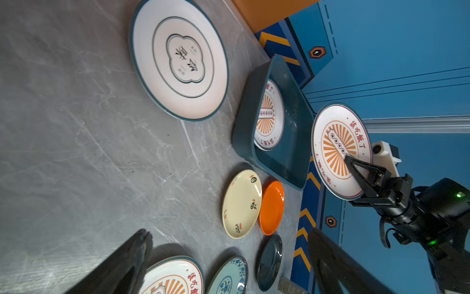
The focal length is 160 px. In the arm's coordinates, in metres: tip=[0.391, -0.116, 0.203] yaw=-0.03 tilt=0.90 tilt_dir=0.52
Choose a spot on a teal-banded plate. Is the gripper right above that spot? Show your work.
Teal-banded plate: pixel (229, 281)
Where the gripper would land: (123, 180)
Offset right in the image ≈ 0.212 m
Offset up in the image ≈ -0.267 m
Image right, in the arm's axes = (cos(yaw), sin(yaw)) = (cos(-0.03), sin(-0.03)) = (1.000, -0.030)
Image up, in the arm's axes = (-sin(yaw), cos(yaw)) = (0.030, 1.000)
Move = offset right * image right + offset up * image up = 0.212 * (1.000, -0.030) + (-0.267) * (0.030, 1.000) = (0.204, -0.273) m
Target = tip + move = (0.391, -0.116) + (0.204, -0.273) = (0.595, -0.389) m
Distance to move = sqrt(0.204^2 + (-0.273)^2) = 0.341 m
Lined up (within 0.02 m)? 0.341 >= 0.02, so no
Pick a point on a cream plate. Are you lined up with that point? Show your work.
Cream plate: pixel (242, 200)
Where the gripper would land: (123, 180)
Offset right in the image ≈ 0.259 m
Offset up in the image ≈ -0.096 m
Image right, in the arm's axes = (cos(yaw), sin(yaw)) = (cos(-0.03), sin(-0.03)) = (1.000, -0.030)
Image up, in the arm's axes = (-sin(yaw), cos(yaw)) = (0.030, 1.000)
Move = offset right * image right + offset up * image up = 0.259 * (1.000, -0.030) + (-0.096) * (0.030, 1.000) = (0.256, -0.104) m
Target = tip + move = (0.391, -0.116) + (0.256, -0.104) = (0.647, -0.220) m
Distance to move = sqrt(0.256^2 + (-0.104)^2) = 0.276 m
Lined up (within 0.02 m)? 0.276 >= 0.02, so no
